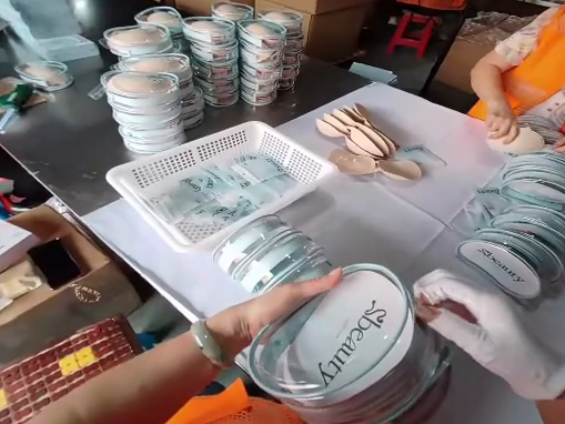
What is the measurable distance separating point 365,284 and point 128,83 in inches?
30.67

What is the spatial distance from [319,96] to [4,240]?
124.4 cm

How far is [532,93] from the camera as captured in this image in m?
0.95

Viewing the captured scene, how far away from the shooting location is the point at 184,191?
0.83m

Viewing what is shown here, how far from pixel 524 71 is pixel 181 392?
1.19 meters

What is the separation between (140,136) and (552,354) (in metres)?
0.93

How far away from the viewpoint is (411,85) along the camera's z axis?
2.62 meters

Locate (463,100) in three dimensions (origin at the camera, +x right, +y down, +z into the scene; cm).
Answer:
(126.0, -101.5, 224.1)

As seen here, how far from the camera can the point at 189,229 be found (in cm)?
79.7

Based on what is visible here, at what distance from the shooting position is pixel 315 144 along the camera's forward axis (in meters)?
0.98

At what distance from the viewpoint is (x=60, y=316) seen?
49.12 inches

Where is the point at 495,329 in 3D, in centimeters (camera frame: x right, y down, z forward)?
(16.6, 11.8, 29.8)

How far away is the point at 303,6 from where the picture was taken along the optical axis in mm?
1969

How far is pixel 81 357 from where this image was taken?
2.873ft

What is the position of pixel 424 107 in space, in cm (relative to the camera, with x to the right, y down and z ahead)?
(51.8, -49.8, 119.0)

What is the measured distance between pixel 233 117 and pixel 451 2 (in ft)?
7.76

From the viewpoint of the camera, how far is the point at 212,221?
802 mm

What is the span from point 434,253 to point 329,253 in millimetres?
230
